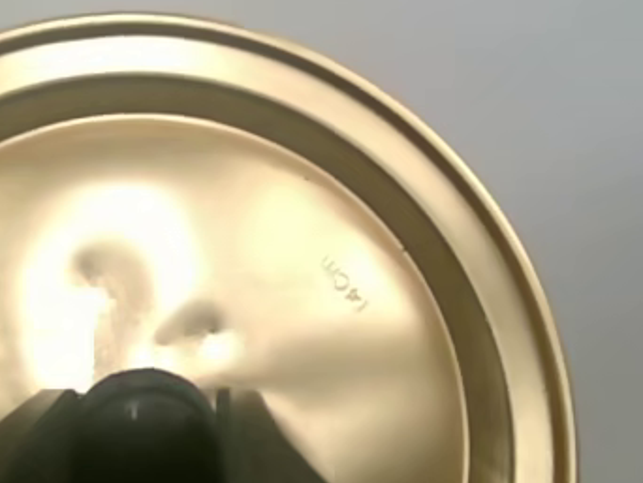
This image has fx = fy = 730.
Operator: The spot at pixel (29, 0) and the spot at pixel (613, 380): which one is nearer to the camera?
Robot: spot at pixel (29, 0)
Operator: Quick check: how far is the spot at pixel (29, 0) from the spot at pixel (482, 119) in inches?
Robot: 8.2
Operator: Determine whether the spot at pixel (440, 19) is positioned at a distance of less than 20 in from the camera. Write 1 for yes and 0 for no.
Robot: 1
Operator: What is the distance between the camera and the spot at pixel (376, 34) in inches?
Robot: 12.9
